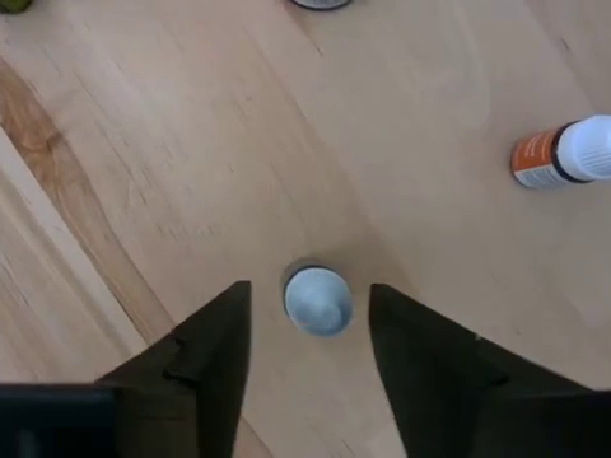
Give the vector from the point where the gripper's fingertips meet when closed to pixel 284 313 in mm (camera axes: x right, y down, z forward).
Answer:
(-11, 11, 40)

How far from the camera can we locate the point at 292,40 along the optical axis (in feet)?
0.480

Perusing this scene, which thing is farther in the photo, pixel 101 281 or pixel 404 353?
pixel 101 281

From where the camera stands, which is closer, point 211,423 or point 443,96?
point 211,423

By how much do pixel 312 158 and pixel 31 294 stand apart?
112mm

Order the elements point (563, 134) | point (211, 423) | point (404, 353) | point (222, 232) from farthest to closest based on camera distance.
1. point (222, 232)
2. point (563, 134)
3. point (404, 353)
4. point (211, 423)

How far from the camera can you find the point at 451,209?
15.4 cm

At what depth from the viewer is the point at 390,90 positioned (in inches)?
5.89

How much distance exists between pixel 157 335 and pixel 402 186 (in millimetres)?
104

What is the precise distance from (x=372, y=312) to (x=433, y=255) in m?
0.058

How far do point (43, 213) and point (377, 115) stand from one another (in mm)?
124

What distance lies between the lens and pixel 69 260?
14.2 centimetres

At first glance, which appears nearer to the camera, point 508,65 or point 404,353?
point 404,353

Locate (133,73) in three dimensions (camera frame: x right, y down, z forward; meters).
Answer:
(-0.060, -0.054, 0.139)

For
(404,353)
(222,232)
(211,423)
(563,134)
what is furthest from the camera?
(222,232)

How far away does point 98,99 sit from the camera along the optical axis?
139 millimetres

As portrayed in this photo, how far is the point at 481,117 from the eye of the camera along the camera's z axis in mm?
151

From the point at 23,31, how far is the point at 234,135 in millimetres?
81

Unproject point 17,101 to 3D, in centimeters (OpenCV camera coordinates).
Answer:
(-10.2, -4.5, 13.9)

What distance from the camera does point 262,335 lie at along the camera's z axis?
0.149 m

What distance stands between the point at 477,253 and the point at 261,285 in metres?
0.081

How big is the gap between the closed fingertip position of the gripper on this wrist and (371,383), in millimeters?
60

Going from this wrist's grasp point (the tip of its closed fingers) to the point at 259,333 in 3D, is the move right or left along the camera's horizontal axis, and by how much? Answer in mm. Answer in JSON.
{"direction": "left", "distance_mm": 20}

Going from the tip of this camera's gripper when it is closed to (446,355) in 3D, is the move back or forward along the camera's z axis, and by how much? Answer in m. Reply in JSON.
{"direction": "back", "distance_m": 0.040}

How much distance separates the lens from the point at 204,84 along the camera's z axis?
0.471 ft

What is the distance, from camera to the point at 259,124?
147 mm

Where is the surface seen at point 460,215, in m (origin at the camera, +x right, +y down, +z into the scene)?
(0.056, -0.005, 0.154)
